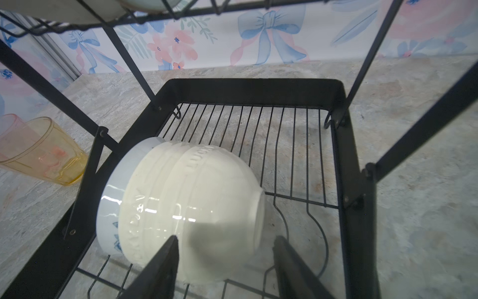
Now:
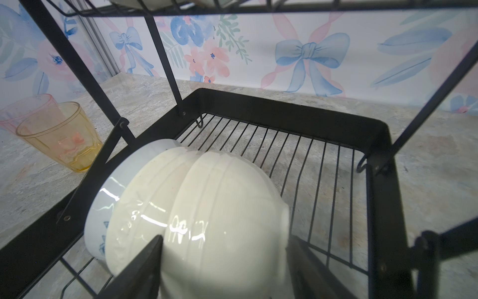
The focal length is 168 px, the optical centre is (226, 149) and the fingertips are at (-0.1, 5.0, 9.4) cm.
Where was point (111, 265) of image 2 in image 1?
[129, 255]
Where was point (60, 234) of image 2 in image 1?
[70, 247]
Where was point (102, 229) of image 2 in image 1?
[113, 229]
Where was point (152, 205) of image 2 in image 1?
[153, 199]
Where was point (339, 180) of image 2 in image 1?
[310, 138]
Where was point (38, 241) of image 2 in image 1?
[52, 256]
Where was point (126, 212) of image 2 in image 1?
[131, 207]
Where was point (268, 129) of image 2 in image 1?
[243, 106]
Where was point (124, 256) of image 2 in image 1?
[139, 243]
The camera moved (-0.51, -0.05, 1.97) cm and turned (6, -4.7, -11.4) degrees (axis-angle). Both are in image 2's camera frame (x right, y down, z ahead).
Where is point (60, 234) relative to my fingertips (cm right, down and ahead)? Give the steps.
Match in image 1: (70, 247)
Lens distortion: small, but non-square pixels can throw off triangulation
Depth by eye ≈ 17.3 cm
Right of the camera ≈ -17.1 cm
Down from the camera ≈ 8.2 cm
From the fingertips = (right, down, depth) − fingertips = (-17.1, 8.2, 17.3) − (-0.1, 5.0, 9.4) = (-17.0, 3.2, 7.9) cm
Between the fingers? no
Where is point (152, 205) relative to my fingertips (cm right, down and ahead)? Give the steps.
Match in image 1: (153, 199)
Lens distortion: small
Without the rotation = (153, 199) rotated by (-6, 4.7, 11.4) degrees = (157, 202)
Disparity in x = 157 − 152 = 5 px, too small to triangulate
Depth by eye ≈ 10.0 cm
Right of the camera ≈ -4.4 cm
Down from the camera ≈ 3.1 cm
From the fingertips = (right, down, depth) − fingertips = (-4.4, 3.1, 10.0) − (-0.1, 5.0, 9.4) = (-4.3, -1.9, 0.6) cm
Between the fingers? maybe
